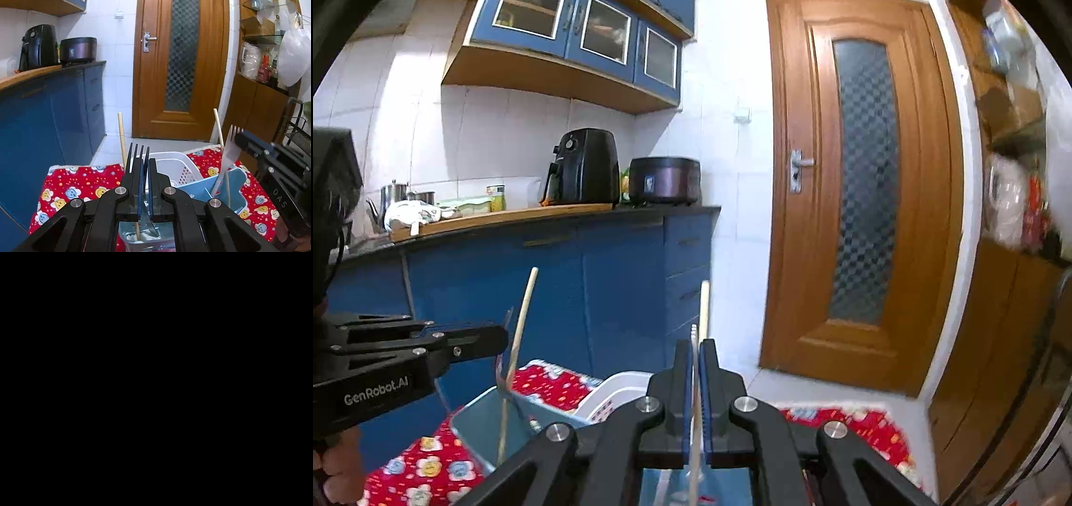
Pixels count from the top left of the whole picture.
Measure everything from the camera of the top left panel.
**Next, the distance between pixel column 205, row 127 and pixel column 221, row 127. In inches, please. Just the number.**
7.3

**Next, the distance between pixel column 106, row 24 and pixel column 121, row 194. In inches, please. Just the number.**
55.2

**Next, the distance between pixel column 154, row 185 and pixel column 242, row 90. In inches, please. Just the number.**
48.0

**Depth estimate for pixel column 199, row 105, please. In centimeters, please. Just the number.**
138.7

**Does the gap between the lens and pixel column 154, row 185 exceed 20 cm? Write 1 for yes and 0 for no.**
0

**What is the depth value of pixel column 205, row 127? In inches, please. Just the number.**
58.9

